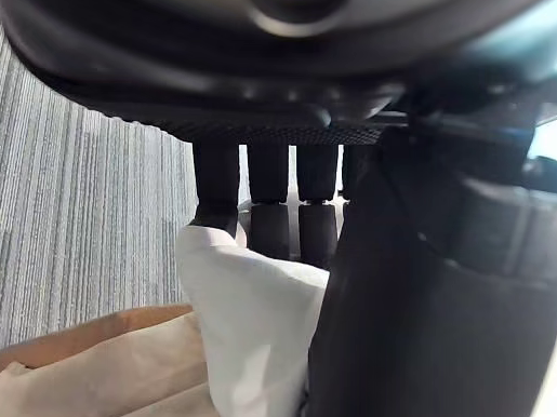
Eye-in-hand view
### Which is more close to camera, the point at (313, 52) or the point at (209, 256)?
point at (313, 52)

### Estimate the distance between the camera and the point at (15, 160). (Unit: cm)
54.7

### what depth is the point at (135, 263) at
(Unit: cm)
61.9

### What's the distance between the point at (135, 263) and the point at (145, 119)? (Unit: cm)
61.7

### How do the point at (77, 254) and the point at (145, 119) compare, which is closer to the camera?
point at (145, 119)

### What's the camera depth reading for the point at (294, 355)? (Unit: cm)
7.2

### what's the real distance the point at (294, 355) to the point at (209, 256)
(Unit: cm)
4.0

